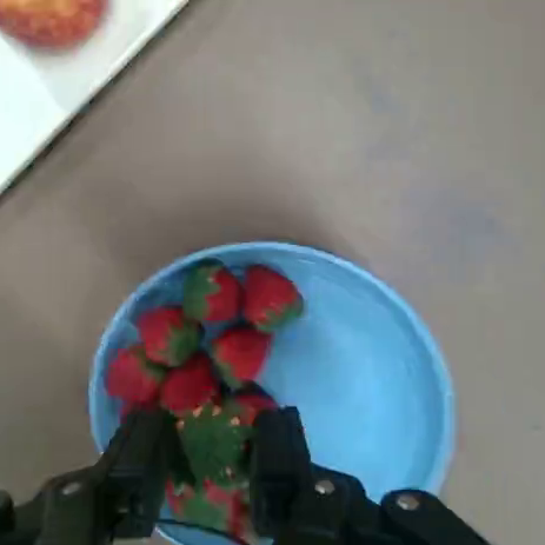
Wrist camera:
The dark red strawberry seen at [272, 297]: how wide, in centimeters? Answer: 2.9 cm
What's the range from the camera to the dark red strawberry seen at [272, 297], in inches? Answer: 9.0 in
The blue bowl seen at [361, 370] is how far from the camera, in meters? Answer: 0.257 m
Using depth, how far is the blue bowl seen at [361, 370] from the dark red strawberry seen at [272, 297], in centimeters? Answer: 7.3 cm
